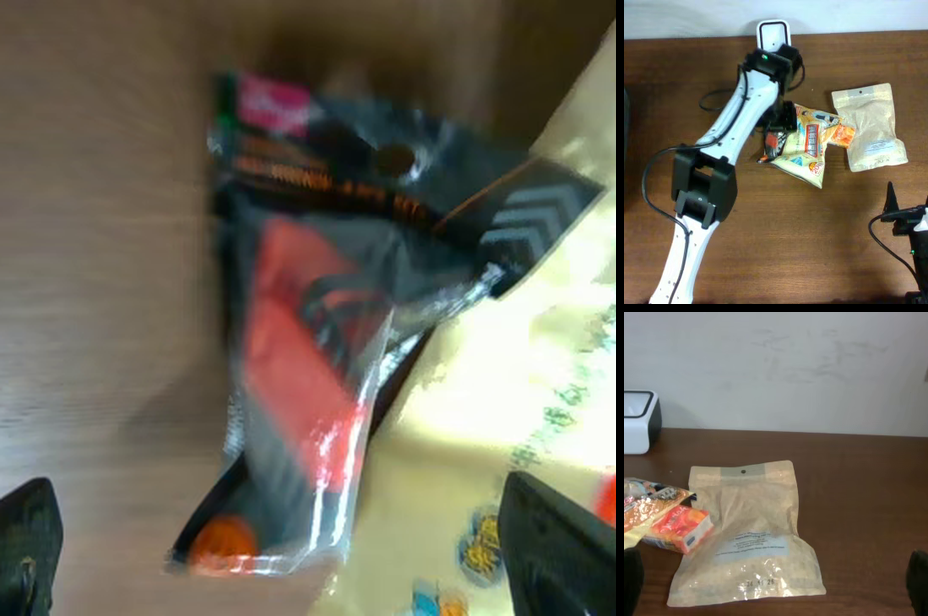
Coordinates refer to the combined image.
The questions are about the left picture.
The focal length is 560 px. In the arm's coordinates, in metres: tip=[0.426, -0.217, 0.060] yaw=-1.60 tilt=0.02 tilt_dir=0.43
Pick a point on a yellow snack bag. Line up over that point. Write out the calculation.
Yellow snack bag: pixel (591, 394)
Spot straight below the gripper: (281, 392)
Offset right in the picture ≈ 0.072 m
Offset up in the picture ≈ -0.002 m
Picture right, in the arm's axes = (cos(yaw), sin(yaw)) = (cos(-1.60), sin(-1.60)) = (-0.029, -1.000)
Picture up, in the arm's axes = (-sin(yaw), cos(yaw)) = (1.000, -0.029)
Move = offset right * picture right + offset up * picture up = 0.072 * (-0.029, -1.000) + (-0.002) * (1.000, -0.029) = (-0.004, -0.072) m
Target = tip + move = (0.426, -0.217) + (-0.004, -0.072) = (0.422, -0.289) m
Distance to move = sqrt((-0.004)^2 + (-0.072)^2) = 0.072 m
Lined up before the move (within 0.02 m)? 0.072 >= 0.02, so no
